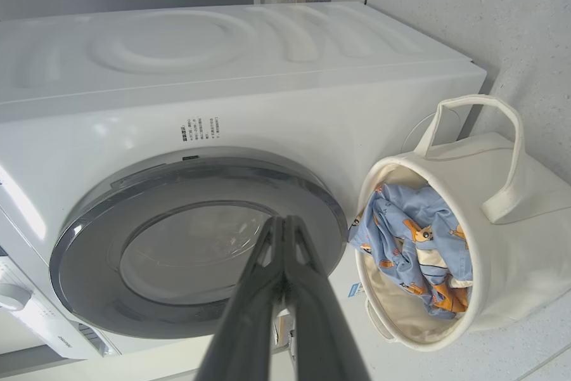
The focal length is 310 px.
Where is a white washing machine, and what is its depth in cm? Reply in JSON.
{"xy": [101, 139], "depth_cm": 38.5}
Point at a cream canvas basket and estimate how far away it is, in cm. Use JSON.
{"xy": [541, 236], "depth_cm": 33.2}
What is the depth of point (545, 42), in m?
0.389
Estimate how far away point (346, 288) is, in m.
0.708
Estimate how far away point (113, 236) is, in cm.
43.9
